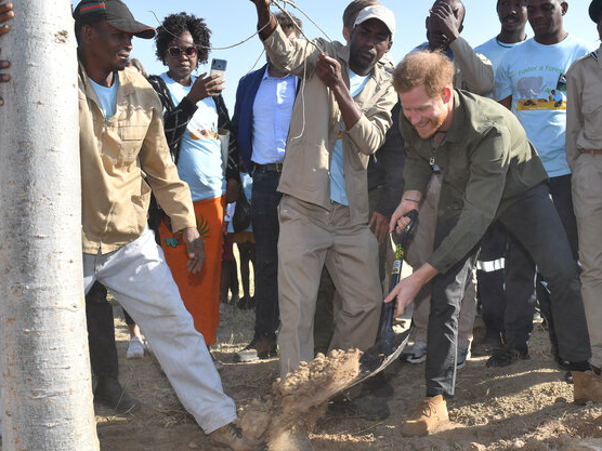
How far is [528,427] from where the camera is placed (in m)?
3.50

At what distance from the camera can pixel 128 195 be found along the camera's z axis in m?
3.37

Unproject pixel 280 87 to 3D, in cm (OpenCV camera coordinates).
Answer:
(-14, -95, 488)

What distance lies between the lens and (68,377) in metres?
2.44

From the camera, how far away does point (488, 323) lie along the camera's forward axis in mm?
5055

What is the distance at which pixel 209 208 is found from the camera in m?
4.79

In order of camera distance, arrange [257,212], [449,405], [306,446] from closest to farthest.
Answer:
[306,446], [449,405], [257,212]

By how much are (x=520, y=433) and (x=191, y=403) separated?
1.59 meters

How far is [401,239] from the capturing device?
386 centimetres

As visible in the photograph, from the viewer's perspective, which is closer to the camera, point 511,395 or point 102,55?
point 102,55

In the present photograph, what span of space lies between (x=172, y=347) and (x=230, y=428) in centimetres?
45

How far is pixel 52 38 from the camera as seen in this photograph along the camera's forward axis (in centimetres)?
238

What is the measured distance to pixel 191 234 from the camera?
3661mm

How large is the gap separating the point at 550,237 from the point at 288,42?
1719 millimetres

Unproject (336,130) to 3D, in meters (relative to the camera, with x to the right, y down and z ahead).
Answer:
(0.20, -0.54, 4.02)

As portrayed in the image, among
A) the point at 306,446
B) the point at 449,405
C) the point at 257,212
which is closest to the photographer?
the point at 306,446

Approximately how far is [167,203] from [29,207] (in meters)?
1.30

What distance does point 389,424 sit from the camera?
372cm

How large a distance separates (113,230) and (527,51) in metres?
3.10

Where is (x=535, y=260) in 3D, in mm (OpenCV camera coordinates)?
(1228, 181, 3681)

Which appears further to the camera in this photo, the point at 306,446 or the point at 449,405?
the point at 449,405

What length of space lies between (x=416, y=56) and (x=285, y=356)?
5.58 ft

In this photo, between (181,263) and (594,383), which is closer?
(594,383)
